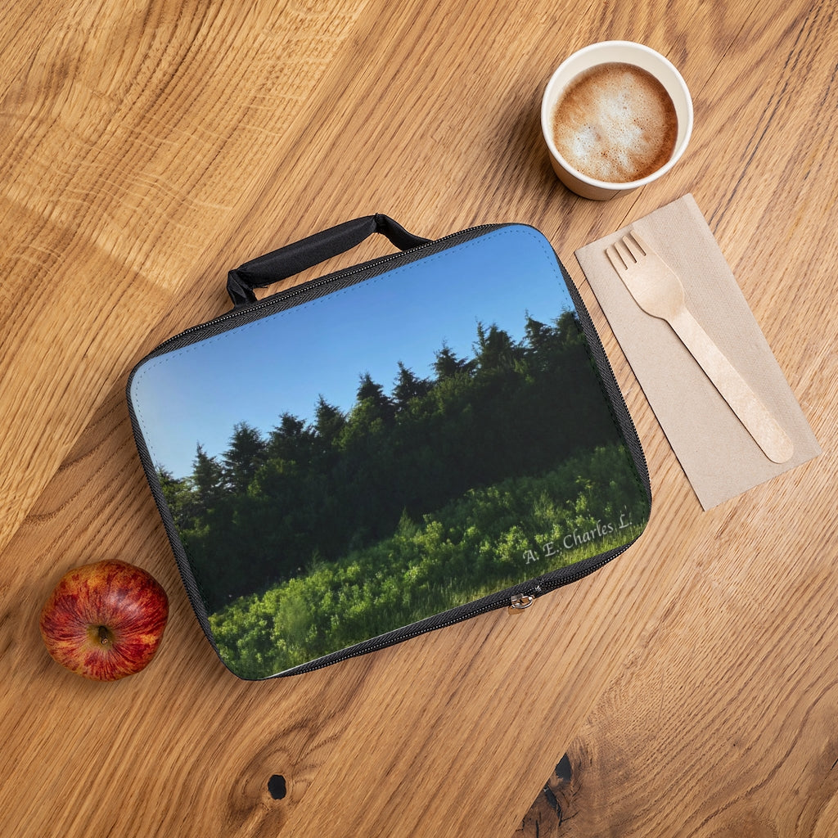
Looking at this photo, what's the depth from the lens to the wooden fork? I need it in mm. The wooden fork sits 546 millimeters from the camera.
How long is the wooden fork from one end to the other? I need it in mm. At its longest, the wooden fork measures roughly 161 millimeters.
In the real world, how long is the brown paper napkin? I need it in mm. At its longest, the brown paper napkin measures roughly 169 millimeters.
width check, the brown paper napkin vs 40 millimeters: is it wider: yes
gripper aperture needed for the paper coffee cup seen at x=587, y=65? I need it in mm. In reality, the paper coffee cup seen at x=587, y=65 is 84 millimeters wide.
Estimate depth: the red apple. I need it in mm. The range from the camera to the red apple is 506 millimeters.
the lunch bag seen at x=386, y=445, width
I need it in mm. The width across the lunch bag seen at x=386, y=445 works out to 250 millimeters.
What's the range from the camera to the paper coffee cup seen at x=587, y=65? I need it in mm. Seen from the camera, the paper coffee cup seen at x=587, y=65 lies at a depth of 527 millimeters.
